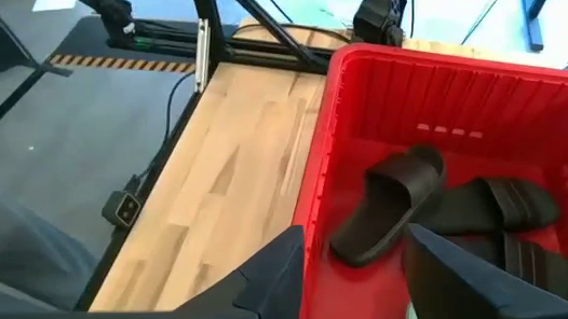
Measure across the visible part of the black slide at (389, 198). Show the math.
True span ~ 23.6 cm
Edges: (334, 252), (437, 152)
Apparent span = sqrt((437 - 334)**2 + (252 - 152)**2) = 144 px
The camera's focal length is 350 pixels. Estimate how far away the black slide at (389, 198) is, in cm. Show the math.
Distance from the camera = focal length * true span / apparent span = 350 * 23.6 / 144 = 57.4 cm
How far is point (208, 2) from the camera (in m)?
0.723
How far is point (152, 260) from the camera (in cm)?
55.7
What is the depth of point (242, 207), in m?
0.613
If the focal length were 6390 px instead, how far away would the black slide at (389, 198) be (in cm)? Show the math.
Distance from the camera = focal length * true span / apparent span = 6390 * 23.6 / 144 = 1047.2 cm
